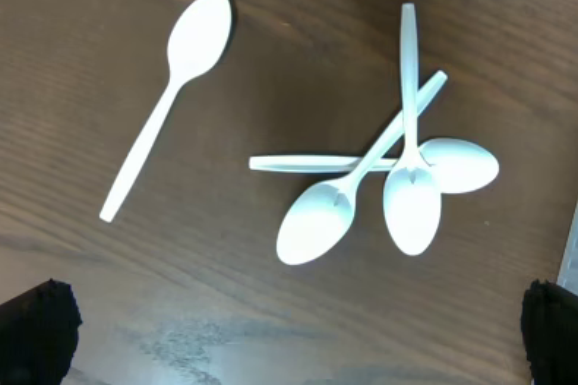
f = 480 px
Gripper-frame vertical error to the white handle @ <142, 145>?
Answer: down 72mm
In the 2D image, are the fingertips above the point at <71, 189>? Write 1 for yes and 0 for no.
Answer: 0
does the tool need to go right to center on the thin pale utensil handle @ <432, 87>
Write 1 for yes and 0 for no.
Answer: 1
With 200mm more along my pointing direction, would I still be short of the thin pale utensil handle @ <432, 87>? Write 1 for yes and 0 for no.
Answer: 1
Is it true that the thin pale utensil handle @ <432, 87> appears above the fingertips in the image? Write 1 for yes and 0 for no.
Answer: 1
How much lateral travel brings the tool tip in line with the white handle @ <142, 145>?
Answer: left 102mm
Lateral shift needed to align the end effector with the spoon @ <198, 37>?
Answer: left 65mm
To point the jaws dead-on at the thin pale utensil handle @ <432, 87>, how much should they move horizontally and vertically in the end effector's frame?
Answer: right 96mm, down 40mm
